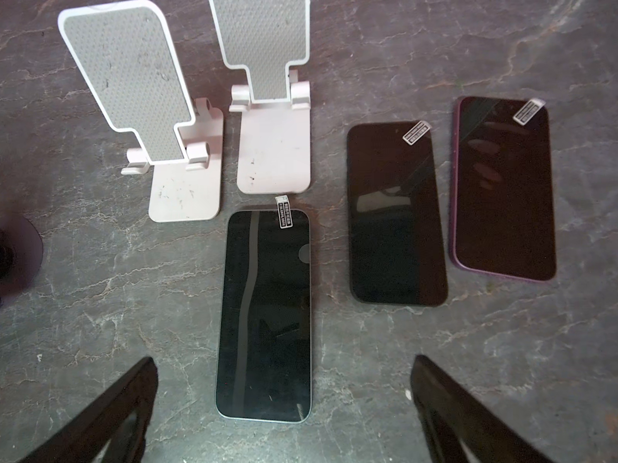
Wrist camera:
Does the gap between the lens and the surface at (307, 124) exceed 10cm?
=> yes
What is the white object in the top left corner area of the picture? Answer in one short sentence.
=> It is a white folding phone stand.
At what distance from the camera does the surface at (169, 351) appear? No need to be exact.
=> 20cm
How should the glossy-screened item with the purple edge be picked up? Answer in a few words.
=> Gently, by its side edges
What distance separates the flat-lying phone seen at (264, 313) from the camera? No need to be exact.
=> 20cm
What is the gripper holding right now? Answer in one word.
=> Nothing
